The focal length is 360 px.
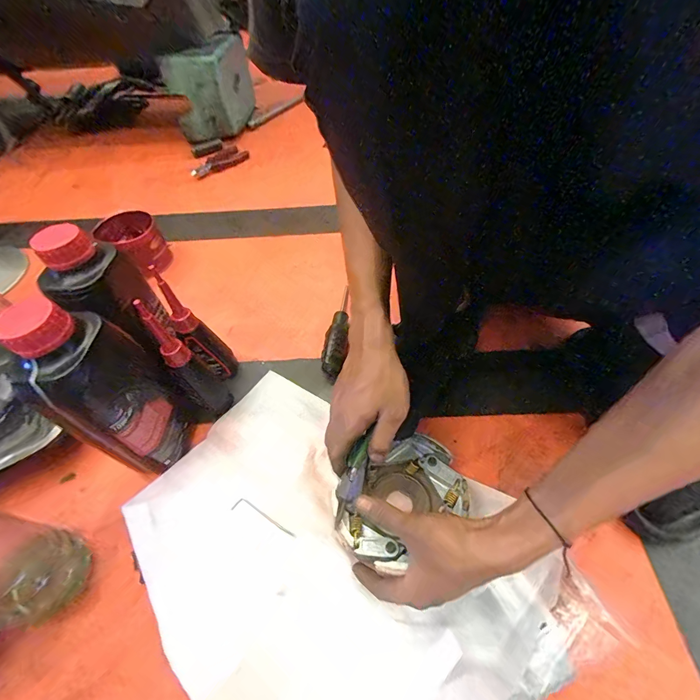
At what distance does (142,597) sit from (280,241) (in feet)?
1.897

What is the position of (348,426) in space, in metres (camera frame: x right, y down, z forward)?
(-0.001, 0.072, 0.335)

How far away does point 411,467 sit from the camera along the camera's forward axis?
1.323 feet

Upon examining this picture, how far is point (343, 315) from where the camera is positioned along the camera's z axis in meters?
0.544

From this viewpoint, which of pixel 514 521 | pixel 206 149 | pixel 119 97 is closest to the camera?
pixel 514 521

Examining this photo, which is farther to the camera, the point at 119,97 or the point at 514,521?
the point at 119,97

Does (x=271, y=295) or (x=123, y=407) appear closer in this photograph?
(x=123, y=407)

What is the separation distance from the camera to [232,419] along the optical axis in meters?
0.458

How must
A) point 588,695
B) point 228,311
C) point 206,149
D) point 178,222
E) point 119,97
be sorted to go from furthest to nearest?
point 119,97 → point 206,149 → point 178,222 → point 228,311 → point 588,695

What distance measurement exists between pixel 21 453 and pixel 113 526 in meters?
0.137

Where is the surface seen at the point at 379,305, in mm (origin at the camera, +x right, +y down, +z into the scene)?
(29, -42, 343)

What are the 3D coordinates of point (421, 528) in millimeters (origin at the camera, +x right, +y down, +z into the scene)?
(58, 144, 288)

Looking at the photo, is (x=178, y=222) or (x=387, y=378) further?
(x=178, y=222)

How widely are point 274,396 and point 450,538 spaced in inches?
11.15

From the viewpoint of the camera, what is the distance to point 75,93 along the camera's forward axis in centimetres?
118.6

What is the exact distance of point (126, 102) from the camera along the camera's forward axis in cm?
113.6

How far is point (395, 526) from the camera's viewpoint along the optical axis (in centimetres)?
30.0

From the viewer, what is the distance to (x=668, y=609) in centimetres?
32.2

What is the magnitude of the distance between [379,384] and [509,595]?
8.91 inches

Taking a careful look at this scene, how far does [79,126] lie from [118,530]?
127.5 cm

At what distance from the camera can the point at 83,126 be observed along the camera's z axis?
110.2 cm

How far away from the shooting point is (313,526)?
0.385 m

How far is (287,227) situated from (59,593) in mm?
646
